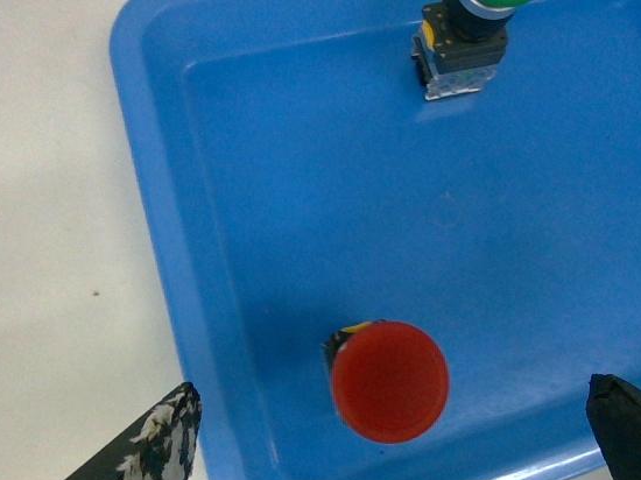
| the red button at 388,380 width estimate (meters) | 0.04 |
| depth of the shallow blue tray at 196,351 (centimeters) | 19 |
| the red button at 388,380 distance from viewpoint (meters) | 0.15 |
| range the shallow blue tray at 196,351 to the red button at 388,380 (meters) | 0.08 |
